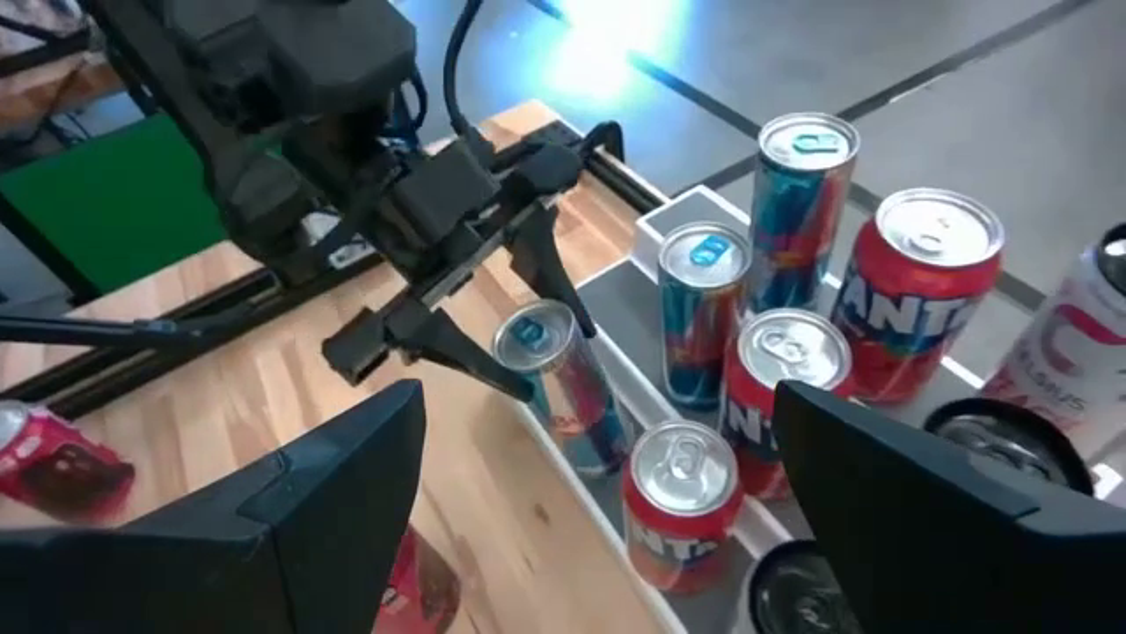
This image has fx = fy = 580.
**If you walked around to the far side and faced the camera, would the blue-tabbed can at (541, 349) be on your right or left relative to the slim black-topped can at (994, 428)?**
right

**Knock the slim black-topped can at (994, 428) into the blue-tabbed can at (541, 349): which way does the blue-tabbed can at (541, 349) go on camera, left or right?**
left

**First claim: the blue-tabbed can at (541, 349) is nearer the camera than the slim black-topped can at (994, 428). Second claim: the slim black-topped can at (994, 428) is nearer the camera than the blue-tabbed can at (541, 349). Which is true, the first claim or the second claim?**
the second claim

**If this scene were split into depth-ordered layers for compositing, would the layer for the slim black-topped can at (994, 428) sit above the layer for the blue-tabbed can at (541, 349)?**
yes

